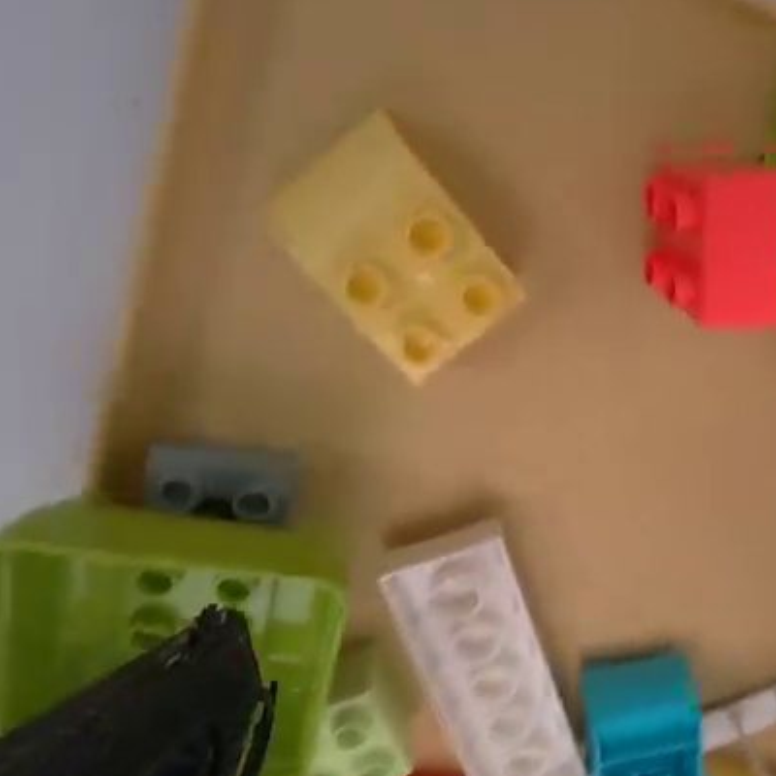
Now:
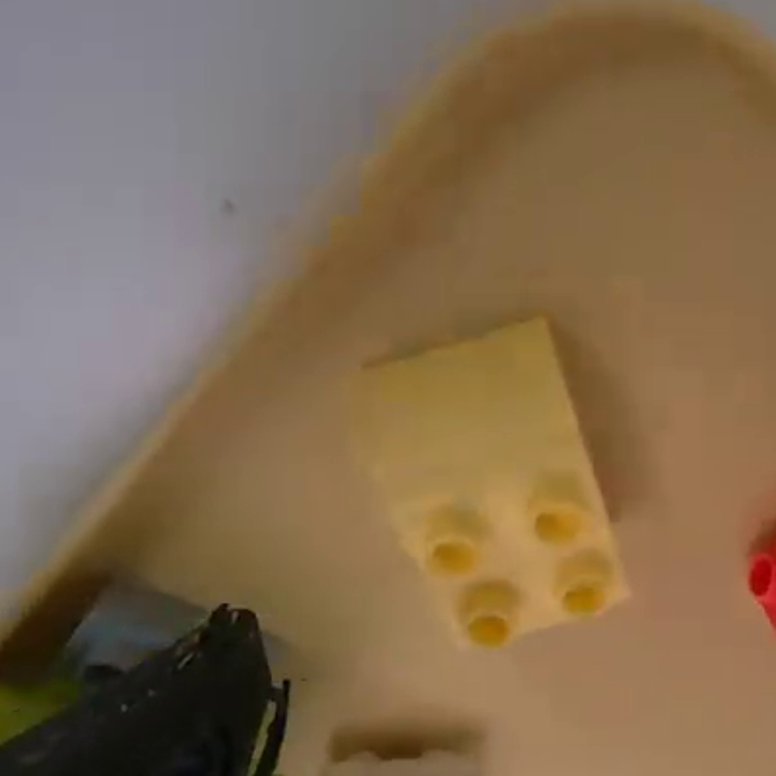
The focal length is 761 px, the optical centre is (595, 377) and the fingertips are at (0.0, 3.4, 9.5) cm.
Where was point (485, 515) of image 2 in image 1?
[377, 254]
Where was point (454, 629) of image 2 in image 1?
[394, 358]
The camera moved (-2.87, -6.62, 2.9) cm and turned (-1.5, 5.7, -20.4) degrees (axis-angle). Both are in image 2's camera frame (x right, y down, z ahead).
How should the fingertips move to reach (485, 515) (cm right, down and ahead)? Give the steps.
In image 1: (377, 254)
Lens distortion: small
Without the rotation = (377, 254) rotated by (1.5, -5.7, 20.4) degrees = (356, 145)
Disparity in y = 145 - 515 = -370 px
Pixels from centre = 145 - 377 = -232 px
Depth = (focal length × move down - pixels from centre × move ahead) / disparity = (761 × (-6.62) - (-232) × 2.9) / (-370) = (-5037.82 - (-672.8)) / (-370) = -4365.02 / (-370) = 11.8 cm
Right of the camera = (x - centre x) × depth / focal length = (485 - 595) × 11.8 / 761 = -1.7 cm
Down from the camera = (y - centre y) × depth / focal length = (515 - 377) × 11.8 / 761 = 2.1 cm
Offset = (right, down, depth) - fingertips = (-1.7, 2.1, 11.8) - (0.0, 3.4, 9.5) = (-1.7, -1.3, 2.3) cm
If I closed now, would that point be between the fingertips? no
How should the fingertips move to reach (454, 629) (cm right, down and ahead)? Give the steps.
In image 1: (394, 358)
Lens distortion: small
Without the rotation = (394, 358) rotated by (1.5, -5.7, 20.4) degrees = (335, 253)
Disparity in y = 253 - 629 = -376 px
Pixels from centre = 253 - 377 = -124 px
Depth = (focal length × move down - pixels from centre × move ahead) / disparity = (761 × (-6.62) - (-124) × 2.9) / (-376) = (-5037.82 - (-359.6)) / (-376) = -4678.22 / (-376) = 12.4 cm
Right of the camera = (x - centre x) × depth / focal length = (454 - 595) × 12.4 / 761 = -2.3 cm
Down from the camera = (y - centre y) × depth / focal length = (629 - 377) × 12.4 / 761 = 4.1 cm
Offset = (right, down, depth) - fingertips = (-2.3, 4.1, 12.4) - (0.0, 3.4, 9.5) = (-2.3, 0.7, 2.9) cm
If I closed now, would that point be between the fingertips? no
